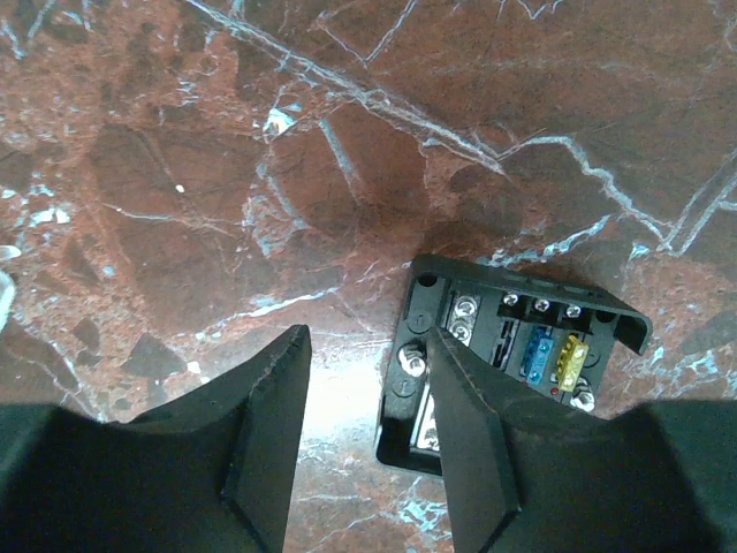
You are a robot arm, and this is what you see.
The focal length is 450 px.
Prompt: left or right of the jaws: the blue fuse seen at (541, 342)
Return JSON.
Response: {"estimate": "right"}

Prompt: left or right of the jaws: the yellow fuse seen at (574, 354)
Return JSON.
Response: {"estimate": "right"}

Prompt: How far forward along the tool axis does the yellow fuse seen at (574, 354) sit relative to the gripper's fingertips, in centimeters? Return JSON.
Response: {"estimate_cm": 0.7}

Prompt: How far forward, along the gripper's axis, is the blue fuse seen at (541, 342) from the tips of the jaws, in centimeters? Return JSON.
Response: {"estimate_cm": 1.1}

